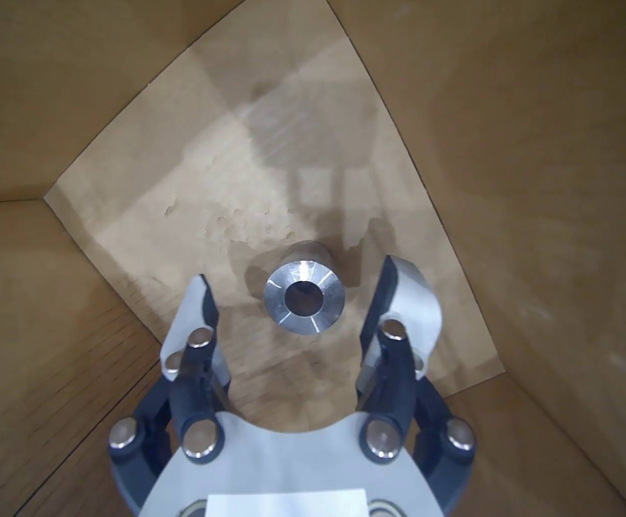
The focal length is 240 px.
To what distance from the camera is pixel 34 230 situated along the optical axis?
14.0 centimetres

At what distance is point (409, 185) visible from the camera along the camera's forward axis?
150mm

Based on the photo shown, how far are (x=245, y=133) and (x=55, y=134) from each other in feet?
0.33

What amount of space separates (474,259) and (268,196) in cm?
12.7

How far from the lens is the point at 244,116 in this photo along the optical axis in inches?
5.56

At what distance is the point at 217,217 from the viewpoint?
15.8 centimetres

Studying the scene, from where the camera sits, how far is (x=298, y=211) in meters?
0.16

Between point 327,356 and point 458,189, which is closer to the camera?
point 458,189

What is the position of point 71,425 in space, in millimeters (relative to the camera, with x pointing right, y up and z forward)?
(-128, -89, 113)

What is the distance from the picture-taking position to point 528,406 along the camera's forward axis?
156 mm

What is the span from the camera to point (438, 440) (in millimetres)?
70

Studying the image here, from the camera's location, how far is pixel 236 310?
17.7cm

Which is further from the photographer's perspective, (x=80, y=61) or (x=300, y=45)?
(x=300, y=45)

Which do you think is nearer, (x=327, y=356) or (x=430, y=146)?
(x=430, y=146)

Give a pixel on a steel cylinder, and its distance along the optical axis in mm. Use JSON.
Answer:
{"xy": [304, 320], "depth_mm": 126}

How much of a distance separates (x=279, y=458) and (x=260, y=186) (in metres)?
0.14

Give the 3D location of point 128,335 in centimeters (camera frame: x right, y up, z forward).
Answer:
(-13.6, -5.8, 16.8)

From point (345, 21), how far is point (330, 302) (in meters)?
0.15
